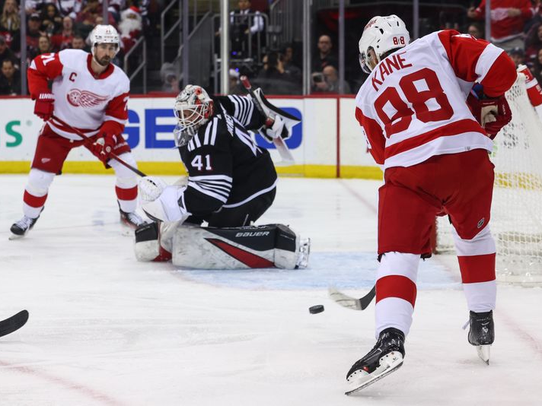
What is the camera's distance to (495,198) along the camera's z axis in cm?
793

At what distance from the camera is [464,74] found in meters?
4.68

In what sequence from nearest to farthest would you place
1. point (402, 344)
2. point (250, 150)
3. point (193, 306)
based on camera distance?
point (402, 344) < point (193, 306) < point (250, 150)

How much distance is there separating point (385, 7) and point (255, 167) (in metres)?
8.56

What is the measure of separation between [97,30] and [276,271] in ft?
7.99

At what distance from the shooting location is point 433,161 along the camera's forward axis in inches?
182

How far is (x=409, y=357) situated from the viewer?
5.19 metres

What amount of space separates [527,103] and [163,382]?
3.81 metres

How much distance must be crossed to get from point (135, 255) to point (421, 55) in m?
3.90

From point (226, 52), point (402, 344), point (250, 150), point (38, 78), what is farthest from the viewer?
point (226, 52)

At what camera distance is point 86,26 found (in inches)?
669

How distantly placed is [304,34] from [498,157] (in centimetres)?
780

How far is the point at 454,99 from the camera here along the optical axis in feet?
15.3

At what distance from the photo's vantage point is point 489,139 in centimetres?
475

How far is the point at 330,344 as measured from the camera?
18.1 ft

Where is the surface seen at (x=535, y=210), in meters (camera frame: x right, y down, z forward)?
(1.06, 0.03, 7.65)

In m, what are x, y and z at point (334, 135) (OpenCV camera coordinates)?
(0.52, -0.55, 15.68)

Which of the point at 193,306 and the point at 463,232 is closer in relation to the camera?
the point at 463,232

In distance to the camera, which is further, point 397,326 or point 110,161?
point 110,161

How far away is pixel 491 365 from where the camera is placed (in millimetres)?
5030

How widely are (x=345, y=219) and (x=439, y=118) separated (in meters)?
6.41

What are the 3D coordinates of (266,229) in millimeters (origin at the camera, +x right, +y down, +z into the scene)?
(-17, 110, 7809)

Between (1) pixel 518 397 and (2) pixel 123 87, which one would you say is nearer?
(1) pixel 518 397
